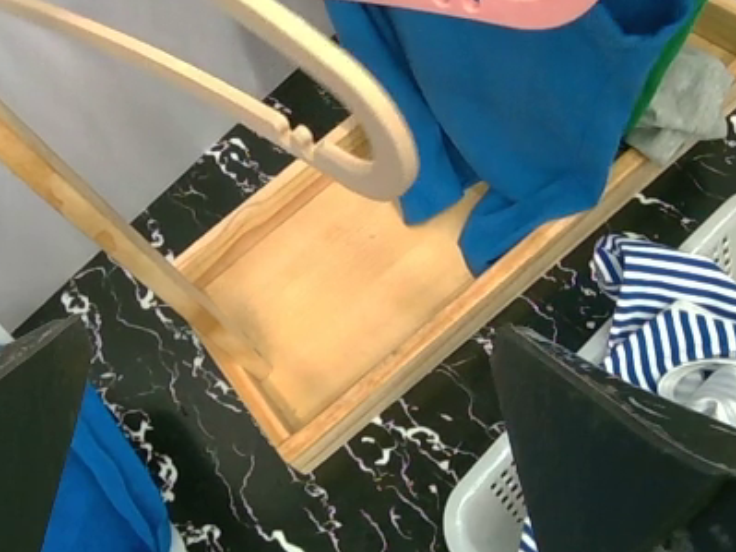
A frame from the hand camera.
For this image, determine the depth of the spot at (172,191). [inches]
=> 32
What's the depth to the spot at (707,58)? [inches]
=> 24
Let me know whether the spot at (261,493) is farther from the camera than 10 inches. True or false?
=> true
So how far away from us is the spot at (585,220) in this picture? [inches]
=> 25
